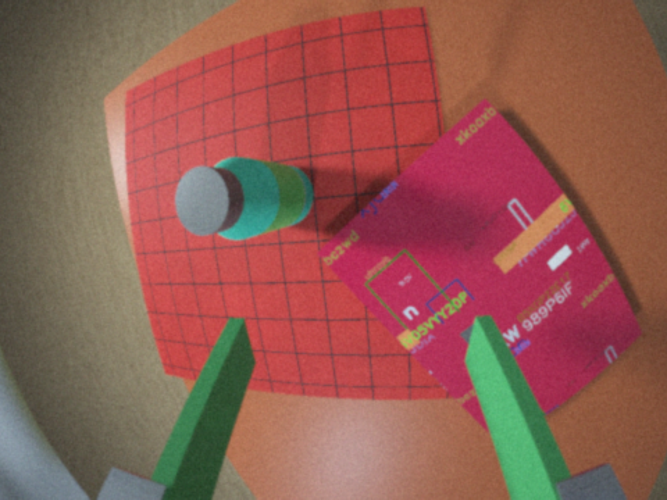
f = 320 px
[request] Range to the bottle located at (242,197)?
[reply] About 13.5 cm.
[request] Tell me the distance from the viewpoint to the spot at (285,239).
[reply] About 22.2 cm.
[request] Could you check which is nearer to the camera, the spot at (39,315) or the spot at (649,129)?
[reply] The spot at (649,129).
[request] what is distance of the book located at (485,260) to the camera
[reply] About 17.8 cm.
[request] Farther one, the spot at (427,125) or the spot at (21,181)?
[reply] The spot at (21,181).
